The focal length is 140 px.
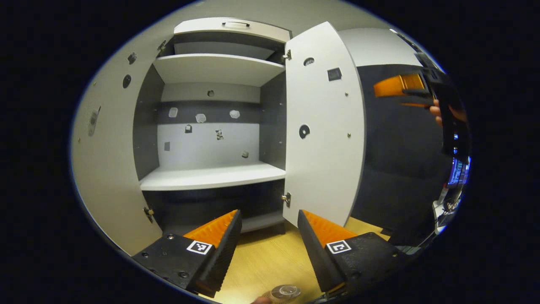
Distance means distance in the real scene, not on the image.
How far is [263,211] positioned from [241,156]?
1.057 feet

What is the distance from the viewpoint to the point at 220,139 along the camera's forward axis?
1.977 ft

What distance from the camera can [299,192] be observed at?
1.287ft

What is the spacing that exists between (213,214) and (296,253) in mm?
359

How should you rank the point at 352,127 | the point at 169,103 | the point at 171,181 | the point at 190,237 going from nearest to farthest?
the point at 190,237 < the point at 352,127 < the point at 171,181 < the point at 169,103

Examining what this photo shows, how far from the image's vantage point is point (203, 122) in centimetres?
55.4

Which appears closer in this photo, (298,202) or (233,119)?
(298,202)

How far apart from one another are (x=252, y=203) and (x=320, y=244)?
0.52 meters

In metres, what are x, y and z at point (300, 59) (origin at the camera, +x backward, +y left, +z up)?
(-0.336, -0.100, 0.354)

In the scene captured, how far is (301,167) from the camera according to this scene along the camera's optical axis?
39.2 centimetres

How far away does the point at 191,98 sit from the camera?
1.652 feet

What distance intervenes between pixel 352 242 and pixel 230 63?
58.2 centimetres

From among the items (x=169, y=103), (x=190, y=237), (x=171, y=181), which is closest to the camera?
(x=190, y=237)

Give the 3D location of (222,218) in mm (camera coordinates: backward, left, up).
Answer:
(-115, 48, -74)

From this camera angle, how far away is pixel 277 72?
1.529 ft

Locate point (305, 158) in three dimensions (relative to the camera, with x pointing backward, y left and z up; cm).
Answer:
(-37.6, -10.0, -1.6)

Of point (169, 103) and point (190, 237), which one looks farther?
point (169, 103)

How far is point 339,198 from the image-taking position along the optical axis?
0.27 metres

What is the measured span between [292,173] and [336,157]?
182 mm

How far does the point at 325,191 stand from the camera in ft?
1.01

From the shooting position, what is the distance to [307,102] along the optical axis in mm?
350

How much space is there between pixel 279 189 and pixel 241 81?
58.7 centimetres

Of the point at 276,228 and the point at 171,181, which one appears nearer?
the point at 171,181
